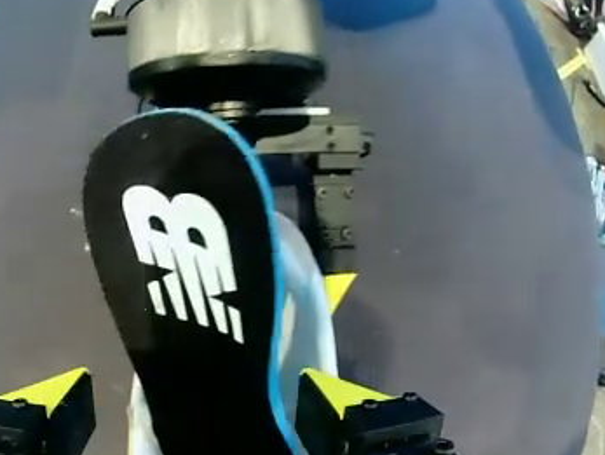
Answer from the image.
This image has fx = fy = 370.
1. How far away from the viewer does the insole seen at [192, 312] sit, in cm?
roughly 10.9 cm
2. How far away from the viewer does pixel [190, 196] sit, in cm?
roughly 10.1 cm
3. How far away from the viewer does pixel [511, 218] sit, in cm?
roughly 27.0 cm
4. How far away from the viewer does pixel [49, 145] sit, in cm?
roughly 22.3 cm
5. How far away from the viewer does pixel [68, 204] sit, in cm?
roughly 21.8 cm
